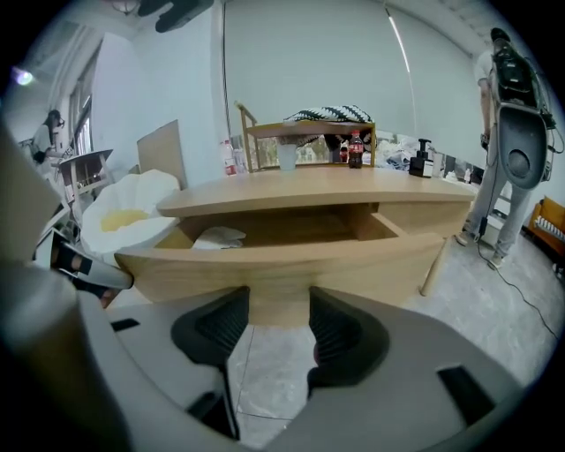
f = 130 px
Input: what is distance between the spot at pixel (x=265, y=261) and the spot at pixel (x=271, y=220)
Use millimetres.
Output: roughly 244 millimetres
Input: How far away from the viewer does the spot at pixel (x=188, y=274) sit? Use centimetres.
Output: roughly 10.1 centimetres
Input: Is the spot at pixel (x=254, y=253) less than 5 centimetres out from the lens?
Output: no
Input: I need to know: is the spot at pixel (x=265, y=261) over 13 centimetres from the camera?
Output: no
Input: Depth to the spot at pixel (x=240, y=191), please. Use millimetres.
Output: roughly 225 millimetres
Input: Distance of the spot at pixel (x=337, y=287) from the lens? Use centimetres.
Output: roughly 9.3 centimetres
